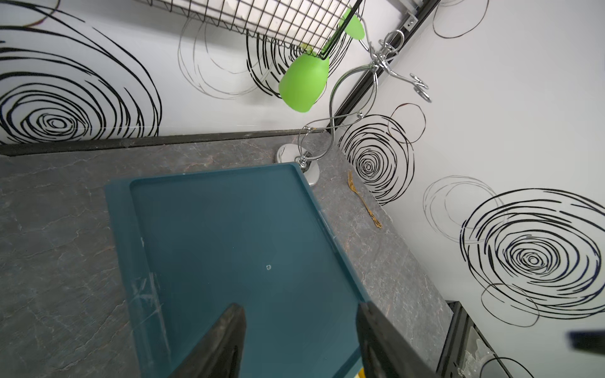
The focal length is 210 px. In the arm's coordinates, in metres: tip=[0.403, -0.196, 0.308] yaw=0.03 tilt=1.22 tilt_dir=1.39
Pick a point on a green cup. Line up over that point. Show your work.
Green cup: at (303, 82)
Spot straight below the gripper: (243, 335)
Gap right in the picture ≈ 0.045 m
Gap up in the picture ≈ 0.387 m
Picture right, in the arm's axes = (cos(yaw), sin(yaw)) = (cos(0.03), sin(0.03)) = (1.000, 0.030)
Picture up, in the arm's axes = (-sin(yaw), cos(yaw)) = (-0.030, 1.000)
Move = gap right × picture right + gap up × picture up = 0.045 × (1.000, 0.030) + 0.387 × (-0.030, 1.000) = (0.033, 0.388) m
Target = tip + move = (0.403, -0.196) + (0.033, 0.388) = (0.436, 0.192) m
Distance to move = √(0.033² + 0.388²) = 0.389 m
Lined up before the move (within 0.02 m)? 0.389 ≥ 0.02, so no
